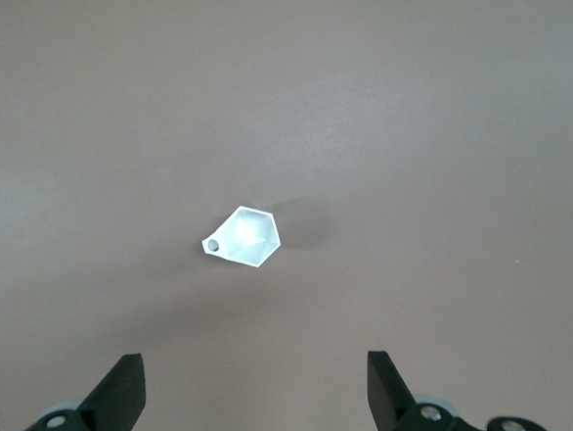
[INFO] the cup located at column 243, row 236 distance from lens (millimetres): 593
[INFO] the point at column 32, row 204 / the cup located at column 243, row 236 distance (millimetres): 342
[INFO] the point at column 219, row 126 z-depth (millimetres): 590
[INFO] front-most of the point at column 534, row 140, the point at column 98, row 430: point at column 98, row 430
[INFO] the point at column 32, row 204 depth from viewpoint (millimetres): 593
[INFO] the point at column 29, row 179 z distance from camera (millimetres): 590
